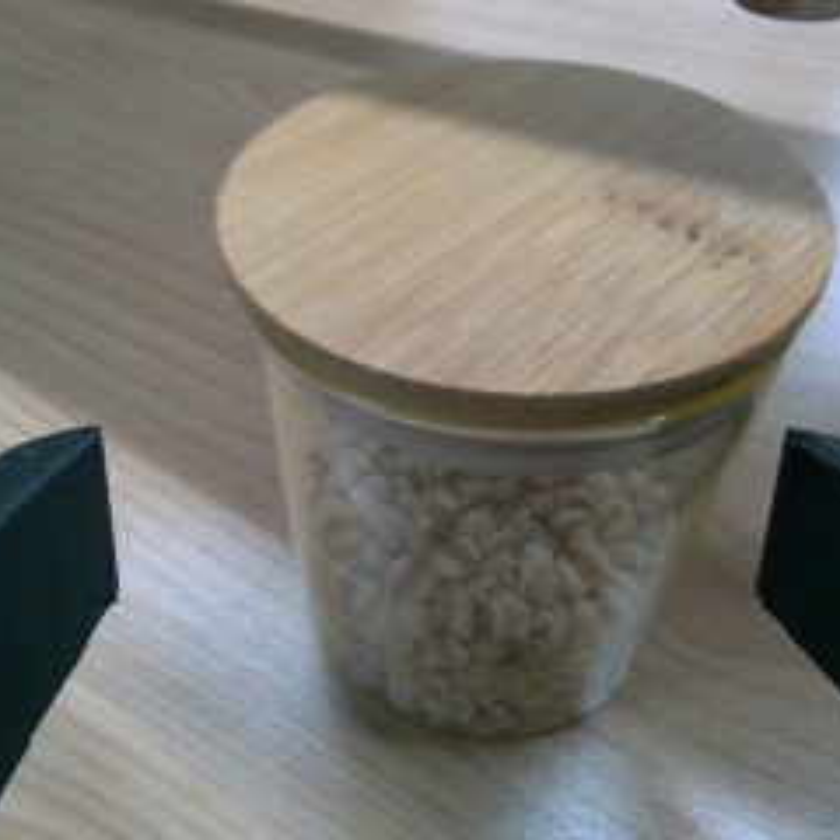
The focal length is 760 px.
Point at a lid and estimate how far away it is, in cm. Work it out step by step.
Location: (526, 236)
Edge pixels: (222, 243), (831, 243)
Apparent size = 831 − 222 = 609 px
Physical size ≈ 6.3 cm
Depth = focal length × physical size ÷ apparent size = 760 × 6.3 ÷ 609 = 7.9 cm
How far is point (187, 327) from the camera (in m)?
0.199
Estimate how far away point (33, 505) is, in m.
0.077
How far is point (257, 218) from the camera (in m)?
0.085
